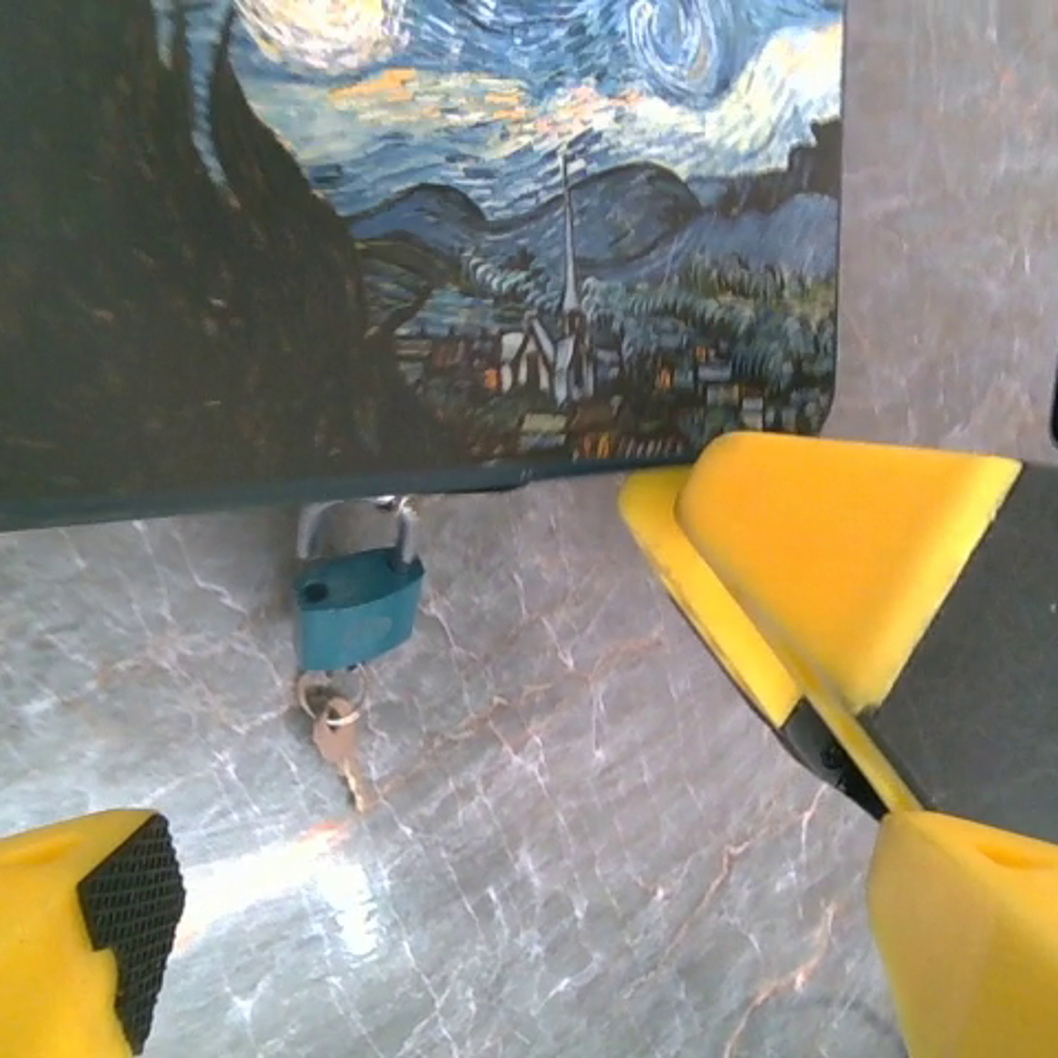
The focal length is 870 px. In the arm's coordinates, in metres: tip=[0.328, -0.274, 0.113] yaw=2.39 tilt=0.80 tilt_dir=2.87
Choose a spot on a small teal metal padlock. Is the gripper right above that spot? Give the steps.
Small teal metal padlock: pixel (355, 609)
Where the gripper would land: (177, 670)
Error right in the image: about 0.028 m
Error up in the image: about 0.011 m
Image right, in the arm's axes = (cos(yaw), sin(yaw)) = (cos(2.39), sin(2.39)) = (-0.731, 0.683)
Image up, in the arm's axes = (-sin(yaw), cos(yaw)) = (-0.683, -0.731)
Move = error right * image right + error up * image up = 0.028 * (-0.731, 0.683) + 0.011 * (-0.683, -0.731) = (-0.028, 0.011) m
Target = tip + move = (0.328, -0.274) + (-0.028, 0.011) = (0.300, -0.263) m
Distance to move = sqrt((-0.028)^2 + 0.011^2) = 0.030 m
Lined up (within 0.02 m)? 0.030 >= 0.02, so no
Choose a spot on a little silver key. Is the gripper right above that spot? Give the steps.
Little silver key: pixel (336, 728)
Where the gripper would land: (177, 670)
Error right in the image: about 0.033 m
Error up in the image: about -0.020 m
Image right, in the arm's axes = (cos(yaw), sin(yaw)) = (cos(2.39), sin(2.39)) = (-0.731, 0.683)
Image up, in the arm's axes = (-sin(yaw), cos(yaw)) = (-0.683, -0.731)
Move = error right * image right + error up * image up = 0.033 * (-0.731, 0.683) + (-0.020) * (-0.683, -0.731) = (-0.010, 0.037) m
Target = tip + move = (0.328, -0.274) + (-0.010, 0.037) = (0.318, -0.237) m
Distance to move = sqrt((-0.010)^2 + 0.037^2) = 0.038 m
Lined up (within 0.02 m)? 0.038 >= 0.02, so no
